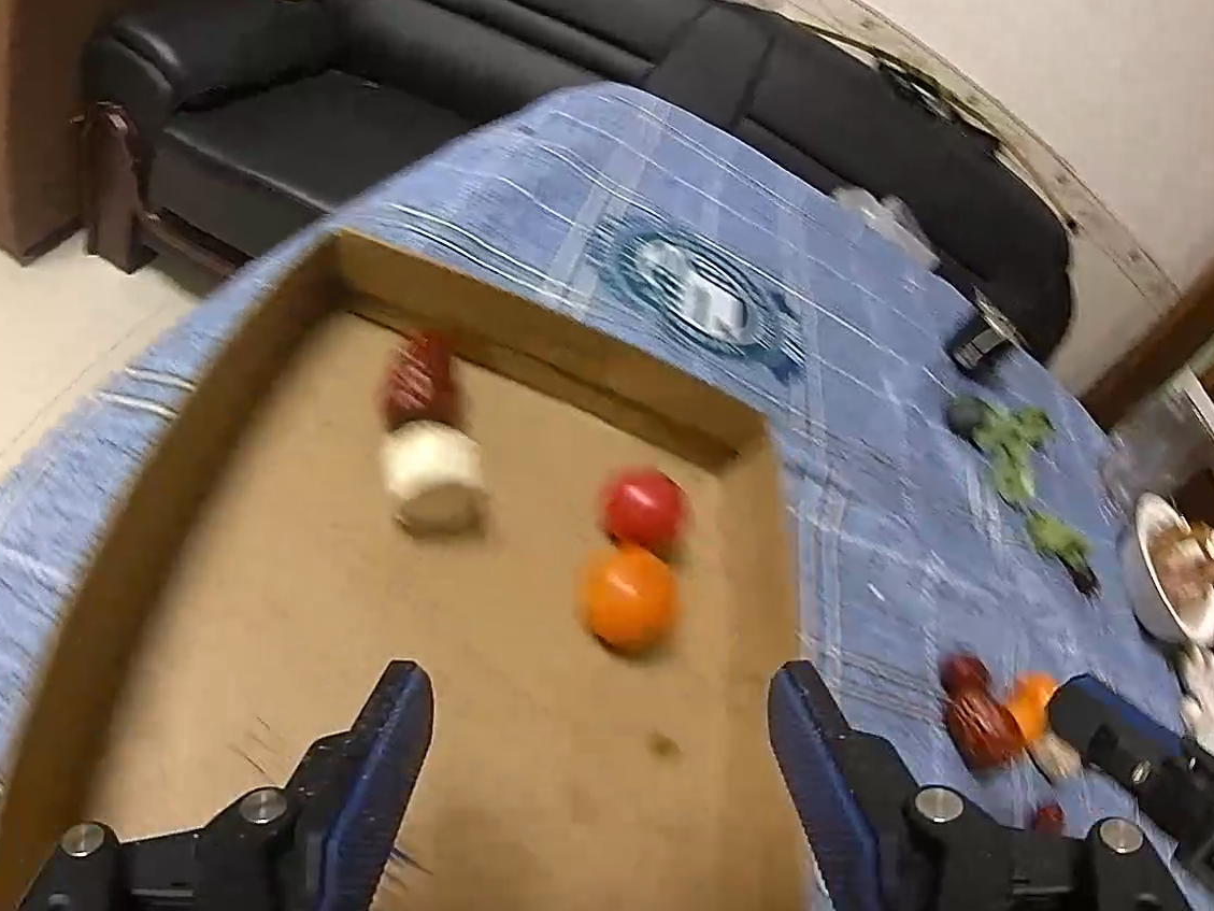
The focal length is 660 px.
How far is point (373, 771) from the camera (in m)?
0.086
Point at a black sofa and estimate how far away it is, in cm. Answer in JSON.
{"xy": [499, 34], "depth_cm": 109.5}
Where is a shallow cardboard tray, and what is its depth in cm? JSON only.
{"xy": [262, 443], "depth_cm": 20.2}
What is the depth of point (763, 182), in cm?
56.7
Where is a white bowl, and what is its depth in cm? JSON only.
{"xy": [1166, 572], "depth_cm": 43.7}
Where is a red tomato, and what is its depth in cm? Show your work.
Location: (644, 508)
Opposite edges: (601, 496), (685, 521)
Size in the image = sqrt((685 - 601)^2 + (521 - 496)^2) = 88 px
Real size: about 3.2 cm
Distance = focal length * real size / size in the image = 660 * 3.2 / 88 = 24.0 cm
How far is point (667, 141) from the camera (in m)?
0.518
